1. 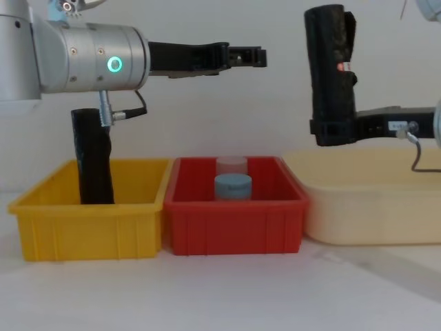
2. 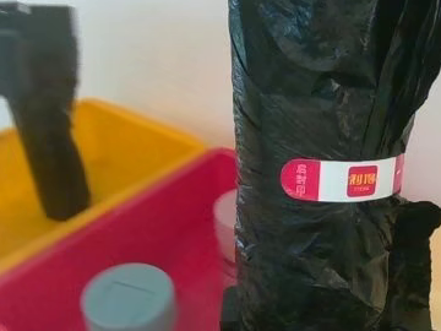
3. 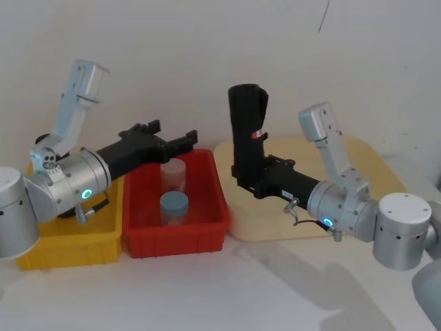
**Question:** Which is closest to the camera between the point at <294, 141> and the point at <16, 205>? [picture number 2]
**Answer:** The point at <294, 141> is closer.

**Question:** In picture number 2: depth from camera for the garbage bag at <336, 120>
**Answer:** Looks like 9.7 cm.

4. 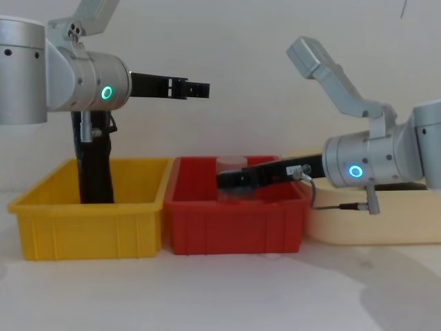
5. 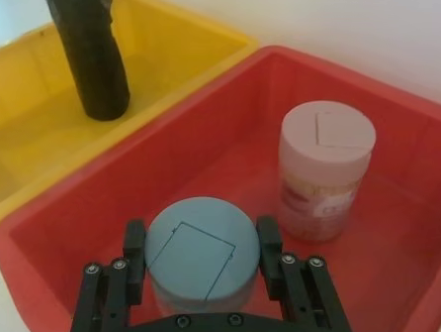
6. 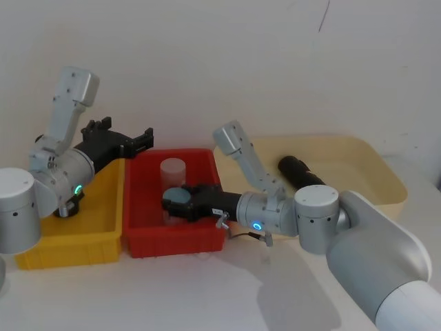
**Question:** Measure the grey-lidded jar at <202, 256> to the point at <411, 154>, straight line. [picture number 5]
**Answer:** Approximately 18.1 cm.

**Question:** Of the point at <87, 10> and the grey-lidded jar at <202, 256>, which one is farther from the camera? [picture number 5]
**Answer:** That would be the point at <87, 10>.

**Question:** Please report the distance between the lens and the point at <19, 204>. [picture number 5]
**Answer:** 20.0 cm, roughly.

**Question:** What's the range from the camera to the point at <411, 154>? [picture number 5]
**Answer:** About 27.2 cm from the camera.

